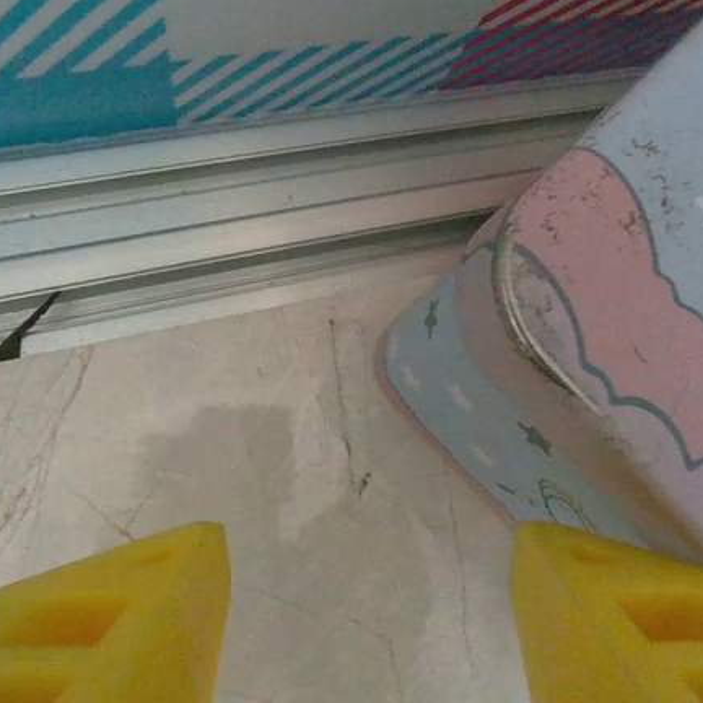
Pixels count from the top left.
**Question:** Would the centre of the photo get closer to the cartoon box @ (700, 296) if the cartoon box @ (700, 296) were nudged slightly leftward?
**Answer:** yes

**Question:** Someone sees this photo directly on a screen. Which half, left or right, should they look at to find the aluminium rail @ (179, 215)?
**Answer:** left

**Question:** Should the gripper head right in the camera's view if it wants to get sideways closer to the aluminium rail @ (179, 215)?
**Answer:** no

